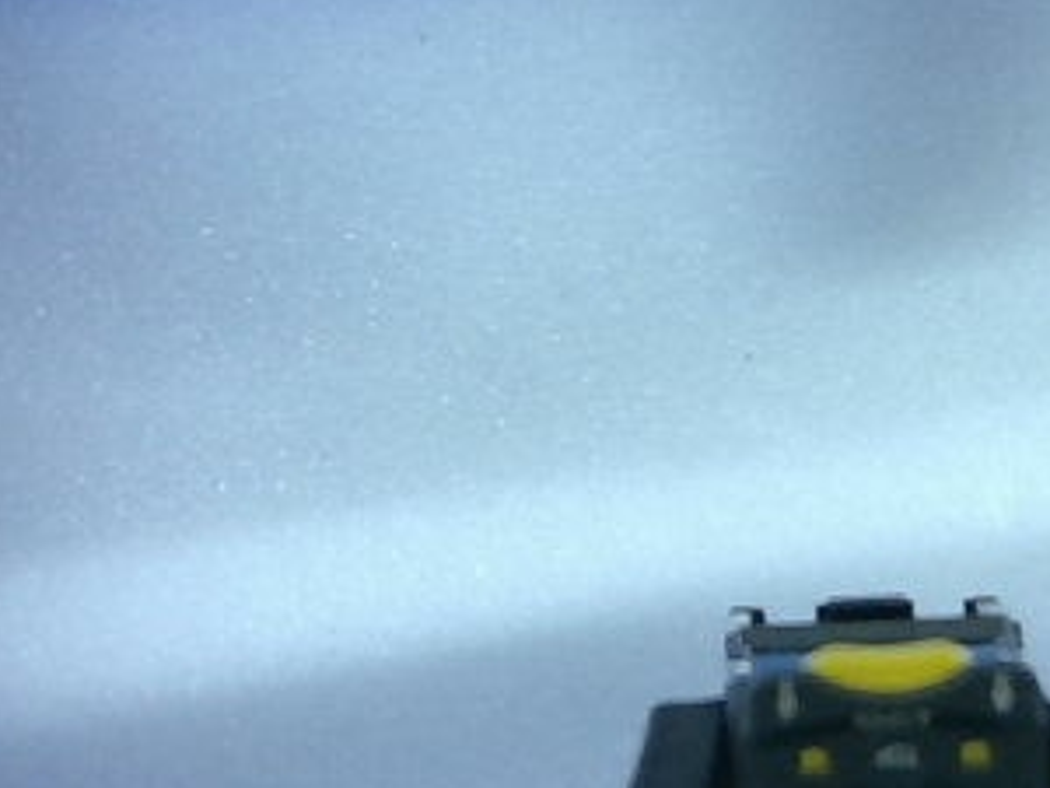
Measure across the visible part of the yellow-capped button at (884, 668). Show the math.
Actual size ~ 1.4 cm
Opposite edges: (810, 673), (971, 663)
Apparent size = sqrt((971 - 810)**2 + (673 - 663)**2) = 161 px
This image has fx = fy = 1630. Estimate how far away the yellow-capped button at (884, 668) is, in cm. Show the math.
Depth = focal length * actual size / apparent size = 1630 * 1.4 / 161 = 14.2 cm
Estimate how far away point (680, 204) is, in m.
0.248
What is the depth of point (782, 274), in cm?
25.1
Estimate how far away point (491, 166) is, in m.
0.244
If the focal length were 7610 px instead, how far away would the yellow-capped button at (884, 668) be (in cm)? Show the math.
Depth = focal length * actual size / apparent size = 7610 * 1.4 / 161 = 66.2 cm
